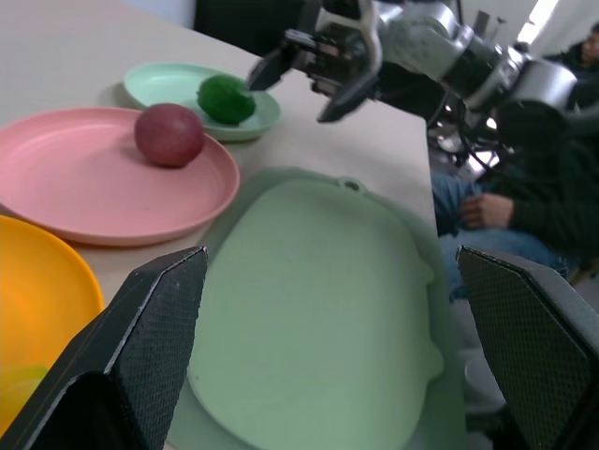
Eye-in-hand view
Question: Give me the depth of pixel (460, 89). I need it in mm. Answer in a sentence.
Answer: The depth of pixel (460, 89) is 370 mm.

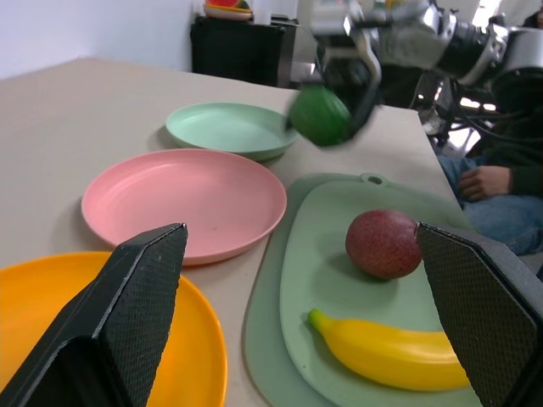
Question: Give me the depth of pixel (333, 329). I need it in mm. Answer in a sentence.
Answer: The depth of pixel (333, 329) is 213 mm.

